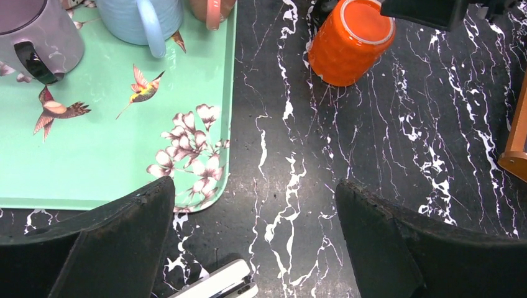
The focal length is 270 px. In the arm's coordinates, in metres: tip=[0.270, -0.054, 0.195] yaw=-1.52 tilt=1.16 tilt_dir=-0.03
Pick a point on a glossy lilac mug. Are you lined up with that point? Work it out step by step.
Glossy lilac mug: at (41, 40)
Spot straight below the gripper: (228, 207)
Gap right in the image ≈ -0.192 m
Gap up in the image ≈ 0.149 m
Image right, in the arm's axes = (cos(yaw), sin(yaw)) = (cos(-1.52), sin(-1.52)) = (0.051, -0.999)
Image up, in the arm's axes = (-sin(yaw), cos(yaw)) = (0.999, 0.051)
Move = gap right × image right + gap up × image up = -0.192 × (0.051, -0.999) + 0.149 × (0.999, 0.051) = (0.139, 0.199) m
Target = tip + move = (0.270, -0.054) + (0.139, 0.199) = (0.409, 0.145) m
Distance to move = √(0.139² + 0.199²) = 0.243 m
Lined up (within 0.02 m)? 0.243 ≥ 0.02, so no
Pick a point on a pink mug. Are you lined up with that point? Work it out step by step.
Pink mug: at (218, 12)
Spot straight below the gripper: (228, 207)
Gap right in the image ≈ -0.025 m
Gap up in the image ≈ 0.203 m
Image right, in the arm's axes = (cos(yaw), sin(yaw)) = (cos(-1.52), sin(-1.52)) = (0.051, -0.999)
Image up, in the arm's axes = (-sin(yaw), cos(yaw)) = (0.999, 0.051)
Move = gap right × image right + gap up × image up = -0.025 × (0.051, -0.999) + 0.203 × (0.999, 0.051) = (0.202, 0.035) m
Target = tip + move = (0.270, -0.054) + (0.202, 0.035) = (0.472, -0.019) m
Distance to move = √(0.202² + 0.035²) = 0.205 m
Lined up (within 0.02 m)? 0.205 ≥ 0.02, so no
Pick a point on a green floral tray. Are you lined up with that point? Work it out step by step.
Green floral tray: at (88, 158)
Spot straight below the gripper: (228, 207)
Gap right in the image ≈ -0.162 m
Gap up in the image ≈ 0.051 m
Image right, in the arm's axes = (cos(yaw), sin(yaw)) = (cos(-1.52), sin(-1.52)) = (0.051, -0.999)
Image up, in the arm's axes = (-sin(yaw), cos(yaw)) = (0.999, 0.051)
Move = gap right × image right + gap up × image up = -0.162 × (0.051, -0.999) + 0.051 × (0.999, 0.051) = (0.043, 0.164) m
Target = tip + move = (0.270, -0.054) + (0.043, 0.164) = (0.313, 0.110) m
Distance to move = √(0.043² + 0.164²) = 0.170 m
Lined up (within 0.02 m)? 0.170 ≥ 0.02, so no
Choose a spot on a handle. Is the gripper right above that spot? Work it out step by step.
Handle: at (30, 59)
Spot straight below the gripper: (228, 207)
Gap right in the image ≈ -0.195 m
Gap up in the image ≈ 0.126 m
Image right, in the arm's axes = (cos(yaw), sin(yaw)) = (cos(-1.52), sin(-1.52)) = (0.051, -0.999)
Image up, in the arm's axes = (-sin(yaw), cos(yaw)) = (0.999, 0.051)
Move = gap right × image right + gap up × image up = -0.195 × (0.051, -0.999) + 0.126 × (0.999, 0.051) = (0.116, 0.201) m
Target = tip + move = (0.270, -0.054) + (0.116, 0.201) = (0.386, 0.147) m
Distance to move = √(0.116² + 0.201²) = 0.232 m
Lined up (within 0.02 m)? 0.232 ≥ 0.02, so no
